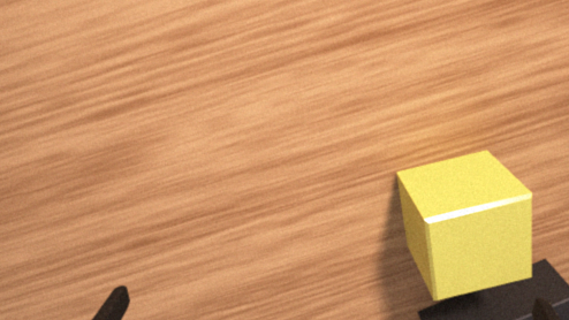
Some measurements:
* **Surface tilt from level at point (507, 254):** 0°
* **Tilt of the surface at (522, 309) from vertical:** 0°
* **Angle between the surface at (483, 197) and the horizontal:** 90°
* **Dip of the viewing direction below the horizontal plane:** 64°
